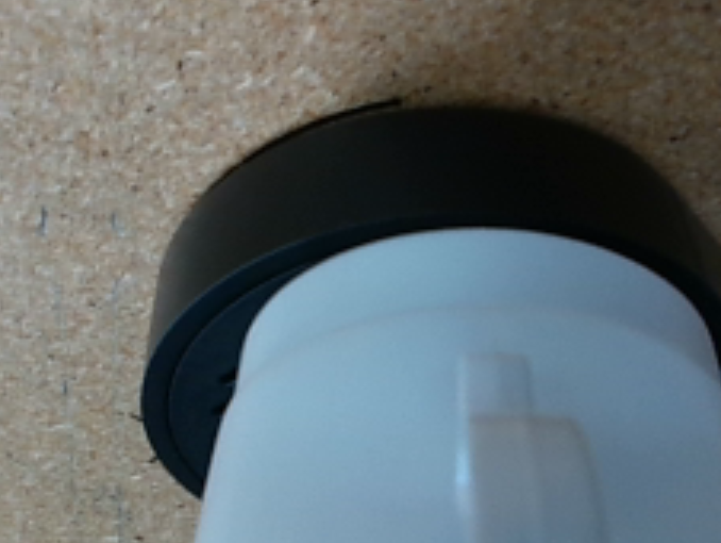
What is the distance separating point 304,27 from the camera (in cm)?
16.2

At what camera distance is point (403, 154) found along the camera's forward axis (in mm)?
163

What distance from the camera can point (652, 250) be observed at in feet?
0.525

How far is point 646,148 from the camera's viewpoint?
0.183 meters

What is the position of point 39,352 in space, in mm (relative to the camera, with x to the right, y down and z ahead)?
(-72, 18, 225)

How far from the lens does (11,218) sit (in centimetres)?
19.4

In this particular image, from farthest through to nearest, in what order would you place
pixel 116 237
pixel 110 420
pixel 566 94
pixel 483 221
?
pixel 110 420, pixel 116 237, pixel 566 94, pixel 483 221

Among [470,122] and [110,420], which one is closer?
[470,122]

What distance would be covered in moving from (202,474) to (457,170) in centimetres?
9.1

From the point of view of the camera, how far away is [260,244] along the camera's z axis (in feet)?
0.533

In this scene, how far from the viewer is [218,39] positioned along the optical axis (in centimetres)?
16.4

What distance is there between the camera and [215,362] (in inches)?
7.08

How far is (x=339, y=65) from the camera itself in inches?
6.62

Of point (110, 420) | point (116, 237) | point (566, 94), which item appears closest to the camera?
point (566, 94)

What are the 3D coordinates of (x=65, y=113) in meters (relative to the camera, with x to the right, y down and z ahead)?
(-0.052, -0.028, 0.175)

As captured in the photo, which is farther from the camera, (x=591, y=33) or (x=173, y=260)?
(x=173, y=260)

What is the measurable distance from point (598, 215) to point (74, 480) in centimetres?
17.1

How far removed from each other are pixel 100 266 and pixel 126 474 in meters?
0.083

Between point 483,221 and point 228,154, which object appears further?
point 228,154

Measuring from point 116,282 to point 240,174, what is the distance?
0.046 m

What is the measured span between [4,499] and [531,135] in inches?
7.29

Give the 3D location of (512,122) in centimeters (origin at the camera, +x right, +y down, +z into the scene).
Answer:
(2.6, -2.6, 16.9)
